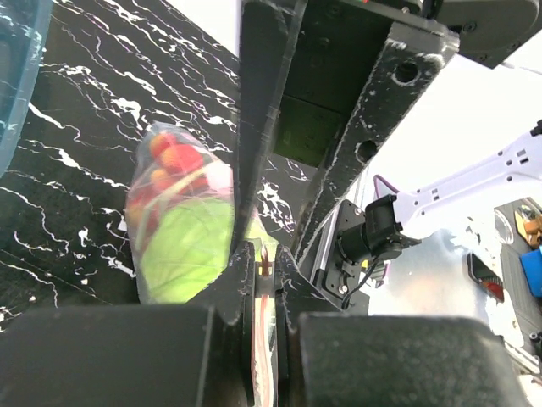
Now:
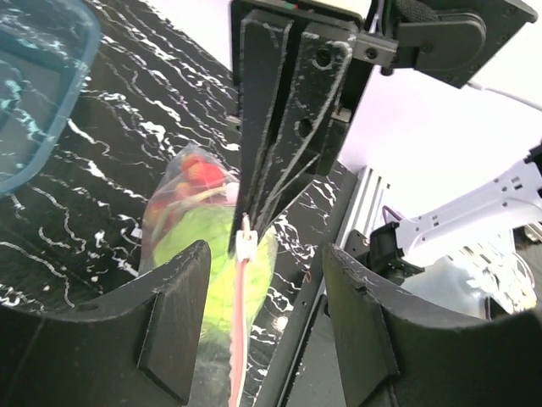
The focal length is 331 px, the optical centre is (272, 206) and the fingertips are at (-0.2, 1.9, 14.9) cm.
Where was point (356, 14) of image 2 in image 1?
[417, 1]
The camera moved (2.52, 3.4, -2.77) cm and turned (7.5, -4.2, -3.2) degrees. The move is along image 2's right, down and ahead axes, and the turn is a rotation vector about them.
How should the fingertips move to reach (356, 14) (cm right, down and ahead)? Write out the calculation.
Match in image 1: (417, 1)
Lens distortion: small
Corrected for the turn = (417, 1) rotated by (-7.5, 4.2, 3.2) degrees = (446, 59)
Disparity in x = 446 - 356 = 90 px
Pixels from centre = 446 - 272 = 174 px
Depth = (focal length × move right - pixels from centre × move ahead) / disparity = (331 × 2.52 - 174 × (-2.77)) / 90 = (834.12 - (-481.98)) / 90 = 1316.1 / 90 = 14.6 cm
Right of the camera = (x - centre x) × depth / focal length = (356 - 272) × 14.6 / 331 = 3.7 cm
Down from the camera = (y - centre y) × depth / focal length = (14 - 206) × 14.6 / 331 = -8.5 cm
From the fingertips = (right, down, depth) - fingertips = (3.7, -8.5, 14.6) - (-0.2, 1.9, 14.9) = (3.9, -10.4, -0.3) cm
If I closed now, would that point be between the fingertips? no
